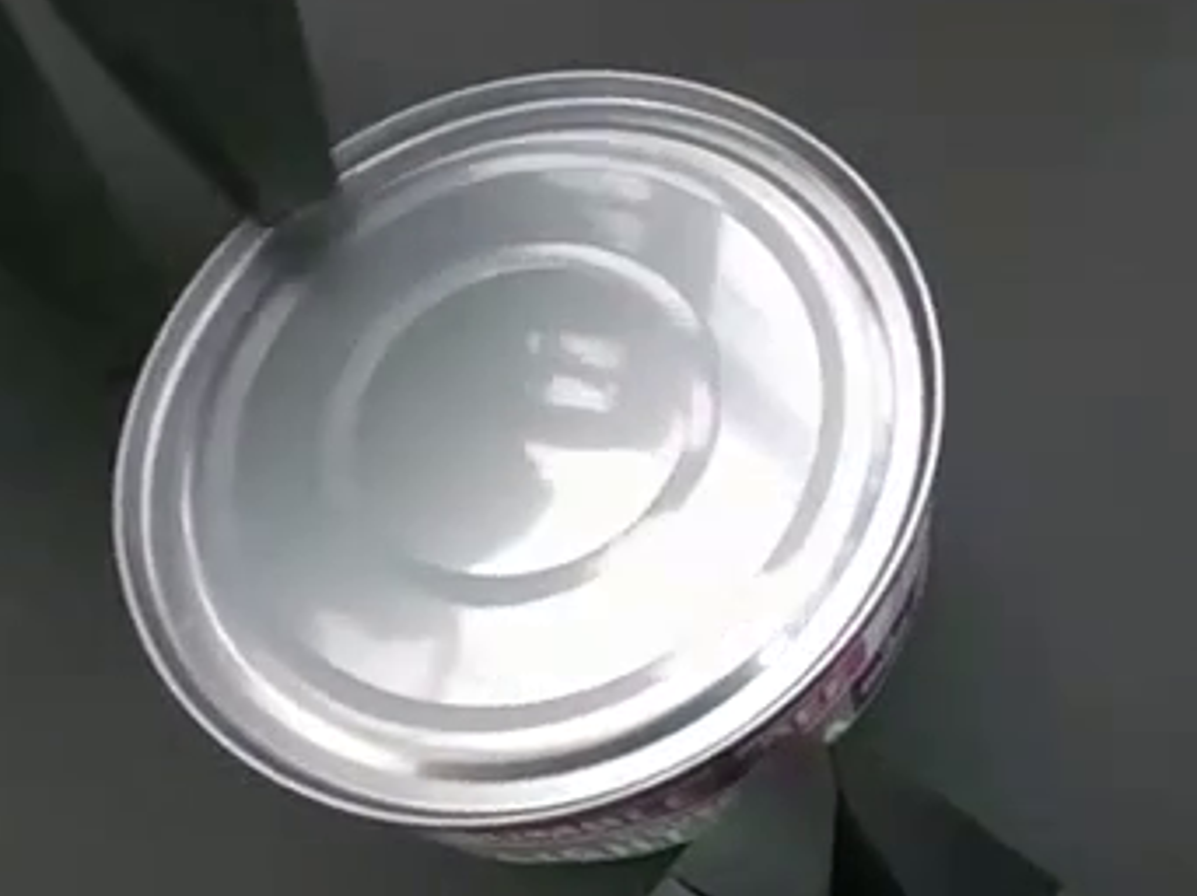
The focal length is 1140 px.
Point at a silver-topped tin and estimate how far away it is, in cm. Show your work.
Location: (530, 439)
Edges: (423, 826), (654, 77)
Apparent span = √((654 − 423)² + (826 − 77)²) = 784 px
True span ≈ 8.1 cm
Depth = focal length × true span ÷ apparent span = 1140 × 8.1 ÷ 784 = 11.8 cm
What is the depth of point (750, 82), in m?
0.174
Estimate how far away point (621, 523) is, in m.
0.111
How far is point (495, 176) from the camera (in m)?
0.123
